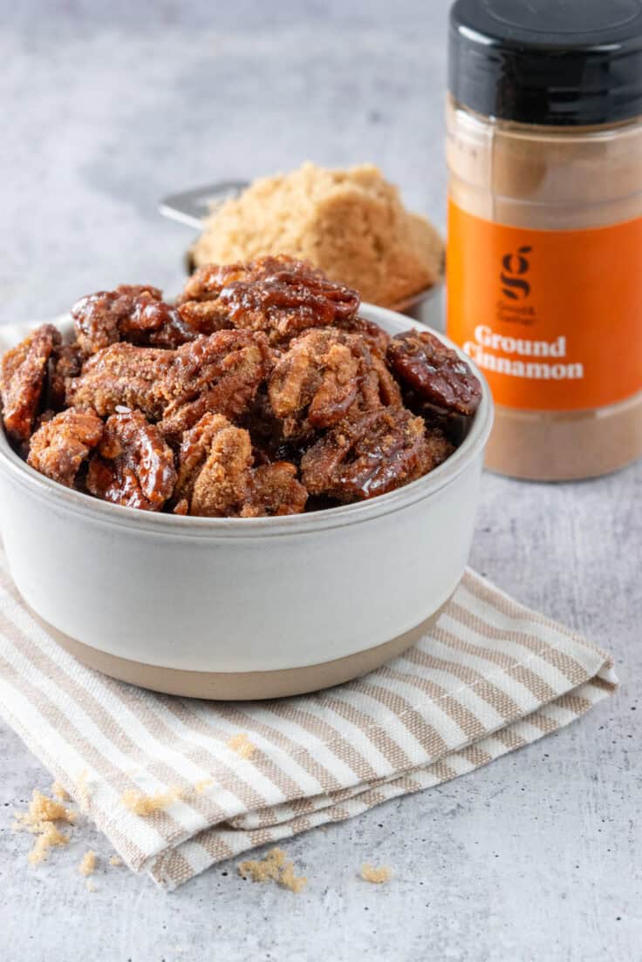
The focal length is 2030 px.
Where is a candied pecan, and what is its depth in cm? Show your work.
Pixel: (280, 297)
Opposite edges: (199, 282), (357, 305)
Span in pixels = sqrt((357 - 199)^2 + (305 - 282)^2) = 160 px
Physical span ≈ 3.6 cm
Depth = focal length * physical span / span in pixels = 2030 * 3.6 / 160 = 45.7 cm
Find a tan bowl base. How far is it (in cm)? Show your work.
Pixel: (240, 679)
Opposite edges: (66, 650), (430, 627)
Span in pixels = sqrt((430 - 66)^2 + (650 - 627)^2) = 365 px
Physical span ≈ 8.1 cm
Depth = focal length * physical span / span in pixels = 2030 * 8.1 / 365 = 45.0 cm
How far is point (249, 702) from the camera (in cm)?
45.8
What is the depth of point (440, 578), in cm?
45.7
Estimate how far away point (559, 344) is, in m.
0.550
